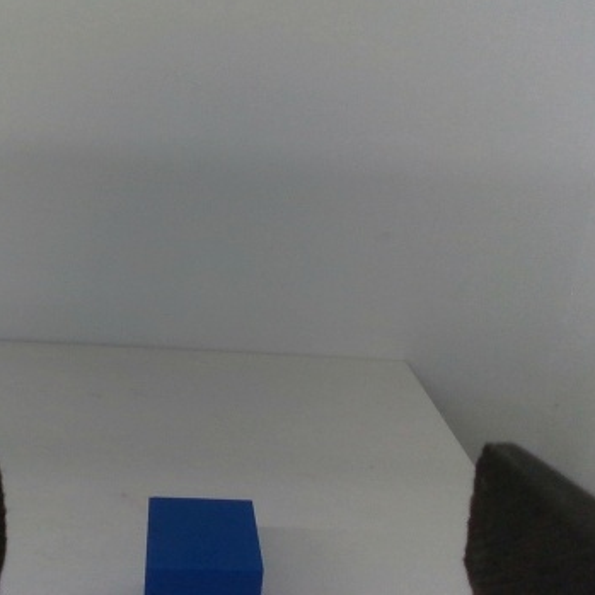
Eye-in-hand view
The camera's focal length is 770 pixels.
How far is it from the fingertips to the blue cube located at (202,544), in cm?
23.6 centimeters

